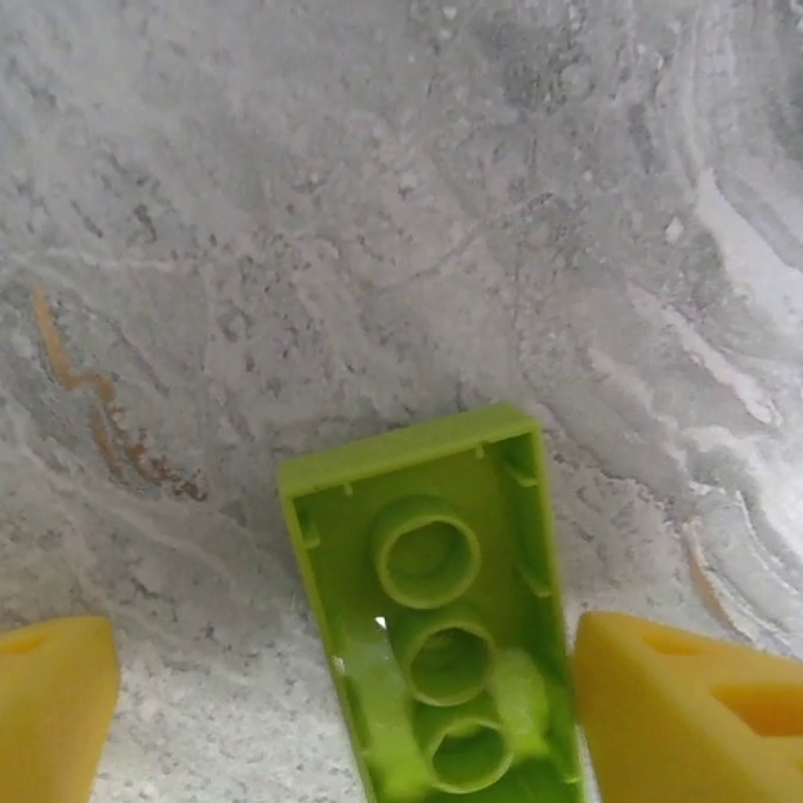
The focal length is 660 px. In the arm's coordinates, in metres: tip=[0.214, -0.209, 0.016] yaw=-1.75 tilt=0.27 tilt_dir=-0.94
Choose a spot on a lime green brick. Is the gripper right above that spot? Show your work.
Lime green brick: at (434, 619)
Going straight down, the gripper lands at: (341, 649)
Error right in the image: about 0.011 m
Error up in the image: about 0.007 m
Image right, in the arm's axes = (cos(yaw), sin(yaw)) = (cos(-1.75), sin(-1.75)) = (-0.178, -0.984)
Image up, in the arm's axes = (-sin(yaw), cos(yaw)) = (0.984, -0.178)
Move = error right * image right + error up * image up = 0.011 * (-0.178, -0.984) + 0.007 * (0.984, -0.178) = (0.005, -0.012) m
Goal = tip + move = (0.214, -0.209) + (0.005, -0.012) = (0.219, -0.221) m
Distance to move = sqrt(0.005^2 + (-0.012)^2) = 0.013 m
Lined up (within 0.02 m)? 0.013 < 0.02, so yes
